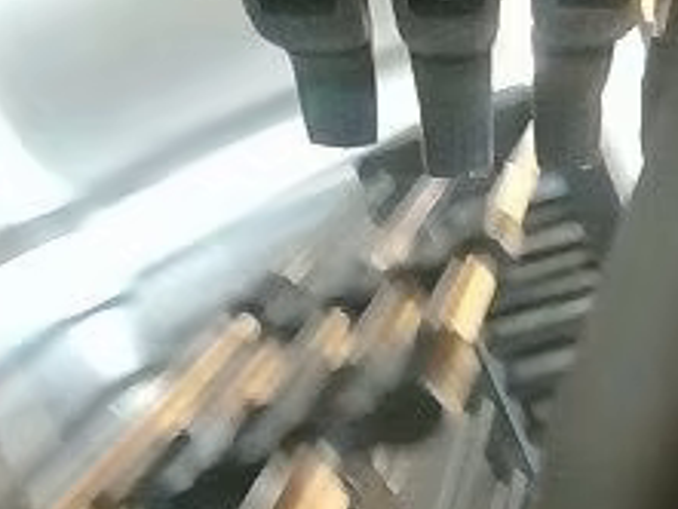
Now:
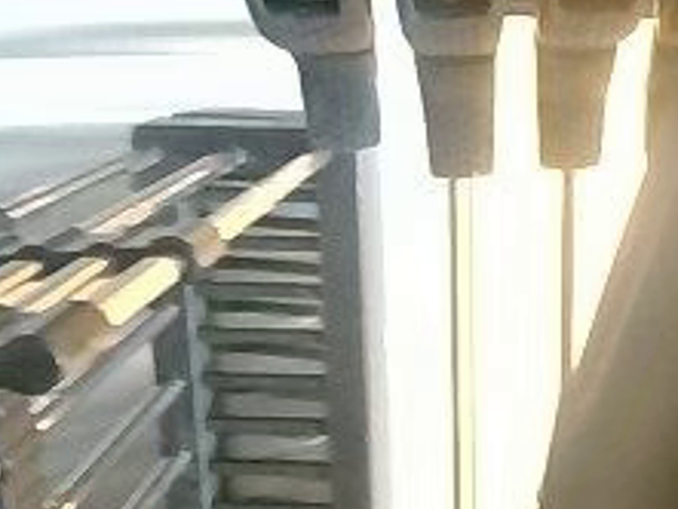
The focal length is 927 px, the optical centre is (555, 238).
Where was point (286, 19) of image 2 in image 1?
on the gripper
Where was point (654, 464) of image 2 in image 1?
on the gripper
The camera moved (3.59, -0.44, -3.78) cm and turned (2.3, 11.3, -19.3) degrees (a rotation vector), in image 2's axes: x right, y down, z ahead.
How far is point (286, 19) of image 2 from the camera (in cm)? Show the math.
In image 1: it moves with the camera, so can't triangulate
Estimated depth ~ 12.3 cm
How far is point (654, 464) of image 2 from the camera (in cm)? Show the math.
In image 1: it moves with the camera, so can't triangulate
Estimated depth ~ 5.8 cm
